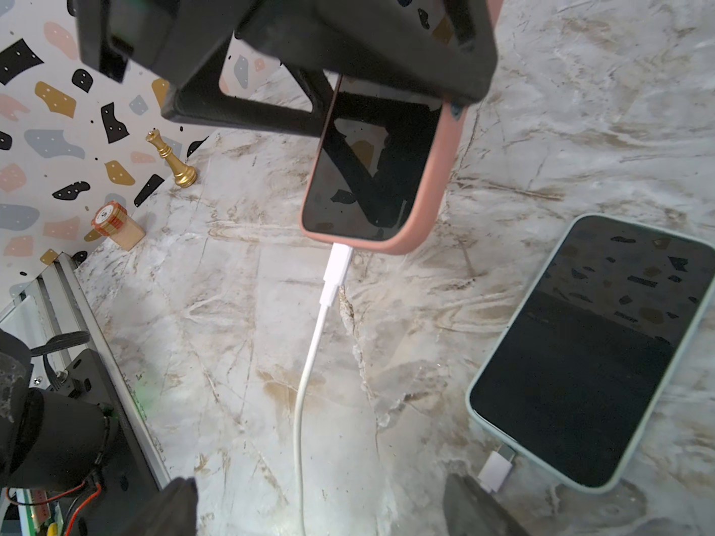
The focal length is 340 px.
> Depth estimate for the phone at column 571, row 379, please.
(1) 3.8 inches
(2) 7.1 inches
(2) 7.1 inches
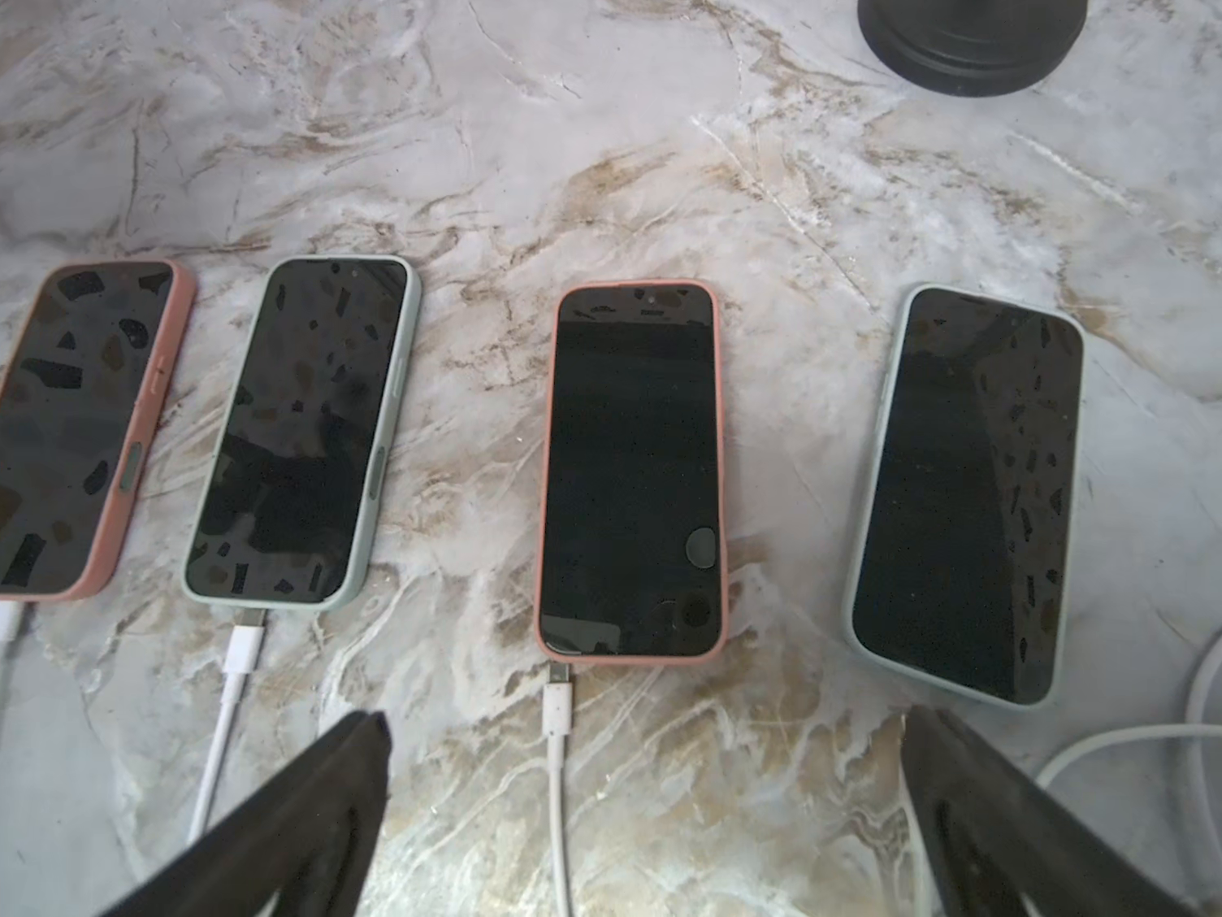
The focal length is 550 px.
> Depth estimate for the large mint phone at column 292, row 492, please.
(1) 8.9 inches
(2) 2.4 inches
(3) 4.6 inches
(1) 8.9 inches
